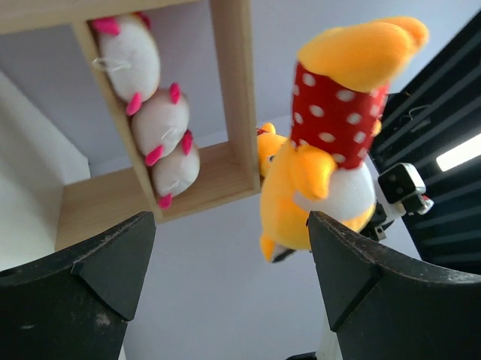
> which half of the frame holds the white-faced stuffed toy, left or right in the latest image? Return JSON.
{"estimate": "left"}
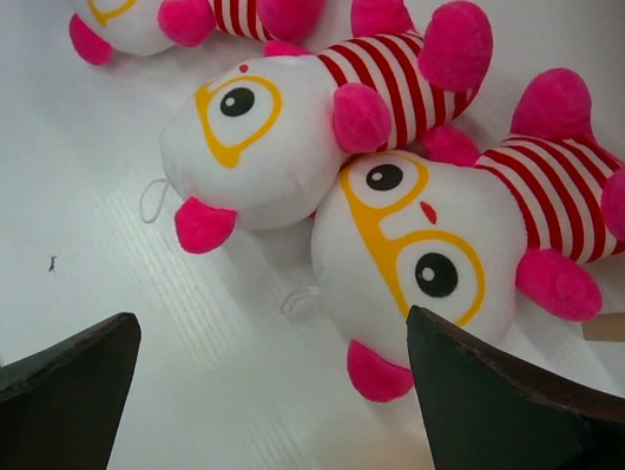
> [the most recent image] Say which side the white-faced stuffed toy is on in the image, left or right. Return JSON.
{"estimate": "left"}
